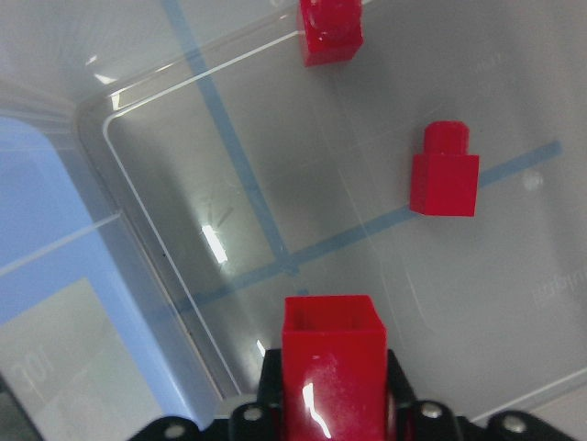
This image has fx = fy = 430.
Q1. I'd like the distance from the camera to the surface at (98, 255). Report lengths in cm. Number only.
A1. 23.9

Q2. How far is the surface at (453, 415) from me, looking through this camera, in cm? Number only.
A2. 10.8

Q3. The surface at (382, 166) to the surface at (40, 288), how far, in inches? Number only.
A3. 8.0

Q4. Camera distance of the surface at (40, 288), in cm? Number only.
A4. 19.0

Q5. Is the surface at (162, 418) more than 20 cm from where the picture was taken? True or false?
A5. False.

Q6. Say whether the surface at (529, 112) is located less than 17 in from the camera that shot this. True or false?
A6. True.

